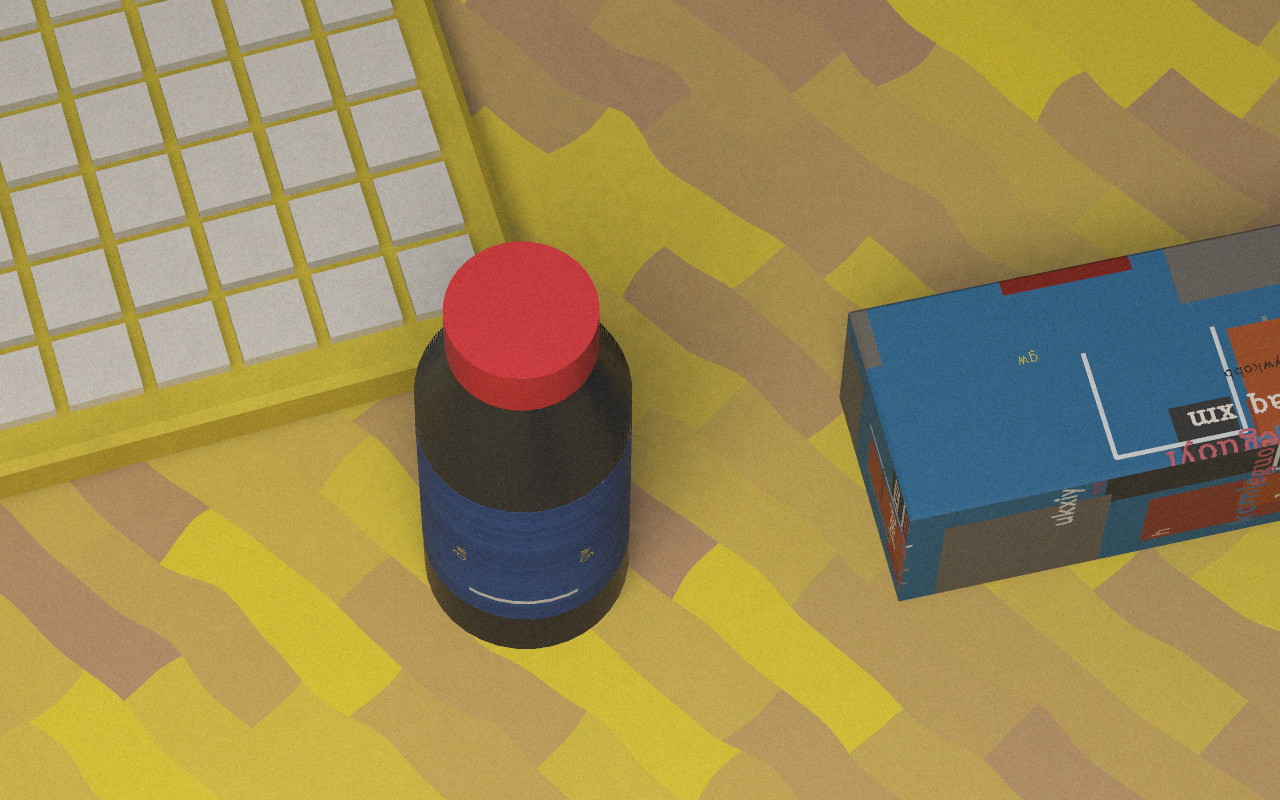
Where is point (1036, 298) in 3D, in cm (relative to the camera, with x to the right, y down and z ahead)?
(8.3, -2.1, 97.7)

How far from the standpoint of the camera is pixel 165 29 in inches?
40.62

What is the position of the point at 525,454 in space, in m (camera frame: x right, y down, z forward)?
(-0.022, 0.011, 0.910)

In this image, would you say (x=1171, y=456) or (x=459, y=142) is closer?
(x=1171, y=456)

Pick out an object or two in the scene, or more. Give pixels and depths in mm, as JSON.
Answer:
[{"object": "bottle", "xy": [524, 450], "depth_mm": 909}]

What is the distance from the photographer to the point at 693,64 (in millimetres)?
1049

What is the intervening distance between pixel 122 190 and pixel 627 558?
13.7 centimetres

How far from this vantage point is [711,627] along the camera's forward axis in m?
0.985

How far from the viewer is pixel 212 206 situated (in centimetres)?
101.1

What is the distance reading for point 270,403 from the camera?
3.262ft

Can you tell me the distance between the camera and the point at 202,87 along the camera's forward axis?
102.5 cm

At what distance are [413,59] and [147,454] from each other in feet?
0.356

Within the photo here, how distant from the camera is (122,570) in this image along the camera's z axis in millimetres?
989

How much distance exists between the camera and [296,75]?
1.027 metres

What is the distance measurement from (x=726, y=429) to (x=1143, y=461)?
0.097m

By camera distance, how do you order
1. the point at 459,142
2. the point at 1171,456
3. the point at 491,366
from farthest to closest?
the point at 459,142 → the point at 1171,456 → the point at 491,366

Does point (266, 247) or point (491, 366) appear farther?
point (266, 247)

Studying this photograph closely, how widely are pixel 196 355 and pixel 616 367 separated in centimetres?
11.7
